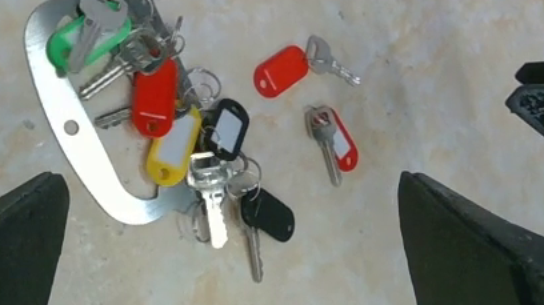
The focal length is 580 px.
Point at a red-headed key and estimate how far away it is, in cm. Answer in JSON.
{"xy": [154, 93], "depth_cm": 30.3}
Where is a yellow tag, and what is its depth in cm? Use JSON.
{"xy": [170, 153], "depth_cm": 30.4}
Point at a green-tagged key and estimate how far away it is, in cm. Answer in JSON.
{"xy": [87, 37], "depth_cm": 29.5}
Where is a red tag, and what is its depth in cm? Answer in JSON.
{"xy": [283, 68], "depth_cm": 37.2}
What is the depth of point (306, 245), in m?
0.363
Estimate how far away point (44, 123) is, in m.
0.277
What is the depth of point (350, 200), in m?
0.392
